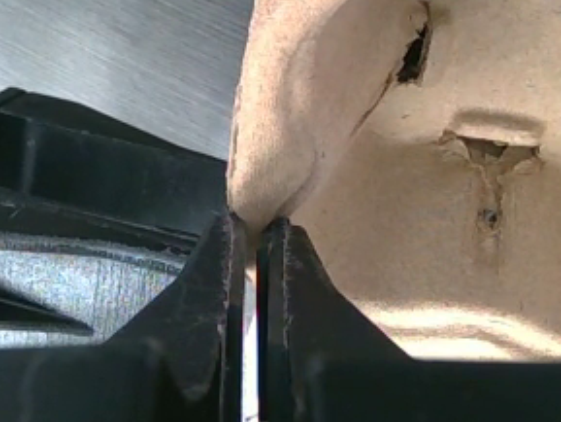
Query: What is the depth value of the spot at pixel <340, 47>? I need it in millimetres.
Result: Close to 132 mm.
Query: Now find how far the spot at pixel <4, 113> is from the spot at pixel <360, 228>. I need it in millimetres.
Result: Around 100 mm.
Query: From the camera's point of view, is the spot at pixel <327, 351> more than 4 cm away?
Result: yes
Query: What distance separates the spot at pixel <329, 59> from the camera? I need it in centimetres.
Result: I'd say 13.0 cm.
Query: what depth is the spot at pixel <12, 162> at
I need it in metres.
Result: I'd estimate 0.202 m.
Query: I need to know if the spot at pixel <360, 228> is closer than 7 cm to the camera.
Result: no
